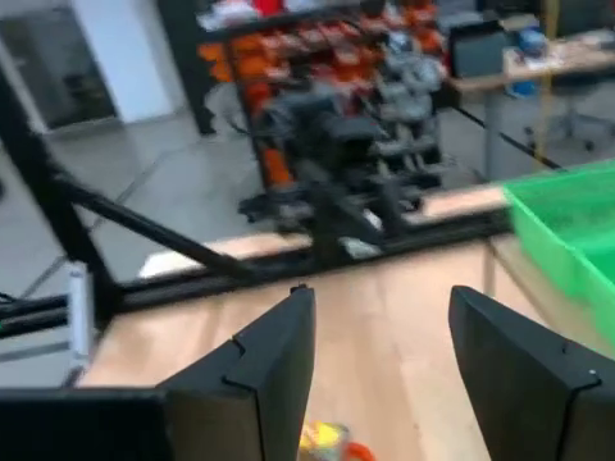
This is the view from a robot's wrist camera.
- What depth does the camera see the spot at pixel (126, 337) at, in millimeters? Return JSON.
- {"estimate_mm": 641}
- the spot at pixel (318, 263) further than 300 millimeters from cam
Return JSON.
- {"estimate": true}
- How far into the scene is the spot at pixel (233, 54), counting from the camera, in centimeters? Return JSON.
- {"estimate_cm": 240.8}
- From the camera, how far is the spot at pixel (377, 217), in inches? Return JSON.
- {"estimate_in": 17.4}
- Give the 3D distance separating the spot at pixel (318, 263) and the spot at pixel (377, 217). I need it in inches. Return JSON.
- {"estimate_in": 9.4}
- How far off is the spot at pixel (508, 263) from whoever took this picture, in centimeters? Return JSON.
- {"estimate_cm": 58.0}
